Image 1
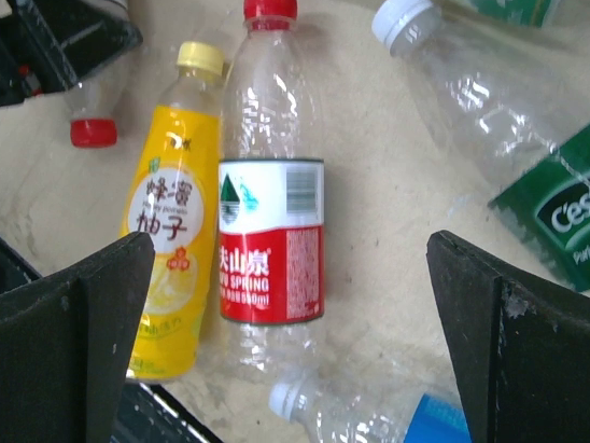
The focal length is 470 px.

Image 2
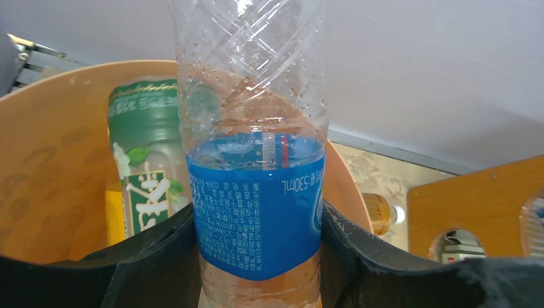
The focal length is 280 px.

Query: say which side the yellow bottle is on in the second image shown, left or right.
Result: Right
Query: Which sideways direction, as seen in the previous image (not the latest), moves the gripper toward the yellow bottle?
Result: Left
